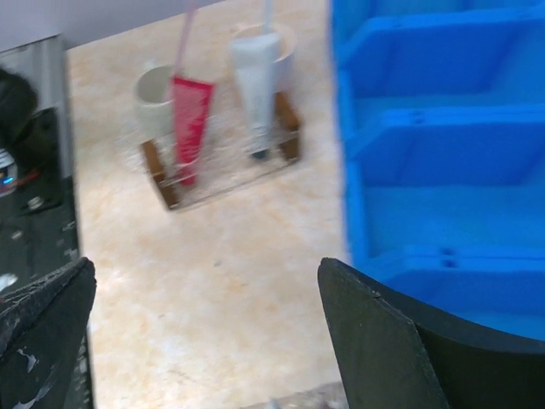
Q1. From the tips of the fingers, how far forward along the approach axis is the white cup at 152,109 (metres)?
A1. around 0.326 metres

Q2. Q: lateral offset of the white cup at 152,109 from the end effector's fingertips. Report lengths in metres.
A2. left: 0.079 metres

